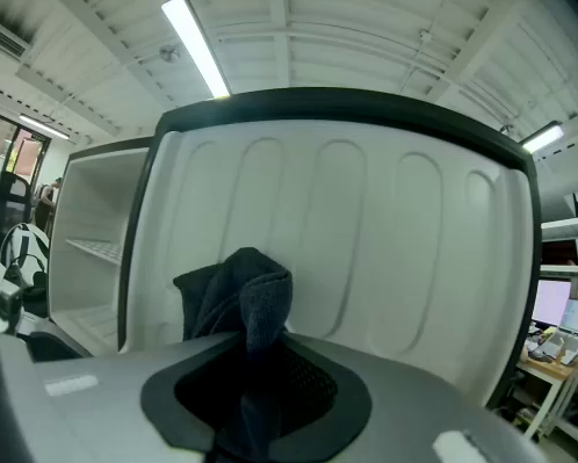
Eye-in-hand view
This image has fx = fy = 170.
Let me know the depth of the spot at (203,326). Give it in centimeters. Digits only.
9.9

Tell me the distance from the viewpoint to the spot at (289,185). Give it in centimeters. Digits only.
13.0

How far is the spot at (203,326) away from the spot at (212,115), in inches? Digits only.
7.2

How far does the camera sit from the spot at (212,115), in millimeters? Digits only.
142

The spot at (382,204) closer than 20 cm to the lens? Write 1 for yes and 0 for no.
1

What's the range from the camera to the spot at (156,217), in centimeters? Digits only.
13.6

